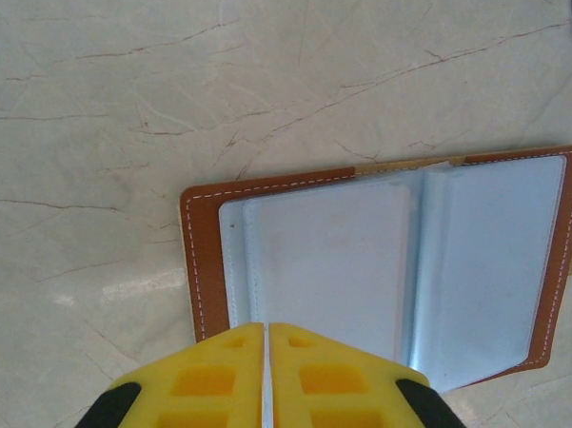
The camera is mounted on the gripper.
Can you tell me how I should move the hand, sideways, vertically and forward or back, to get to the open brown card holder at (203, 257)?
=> Left: 20 millimetres / up: 6 millimetres / forward: 29 millimetres.
